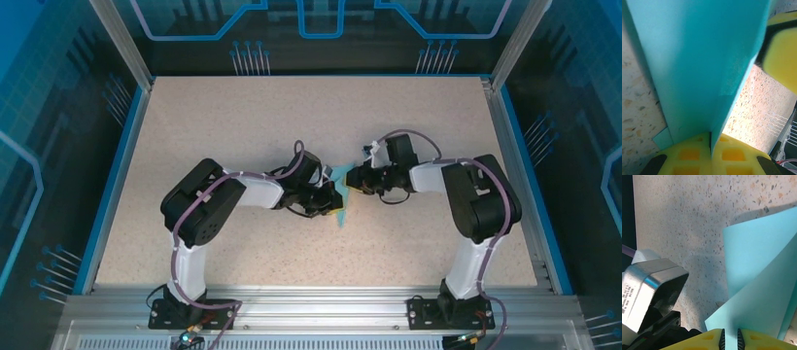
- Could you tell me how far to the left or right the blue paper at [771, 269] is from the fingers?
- 0.8 in right
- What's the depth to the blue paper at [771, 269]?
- 3.4 in
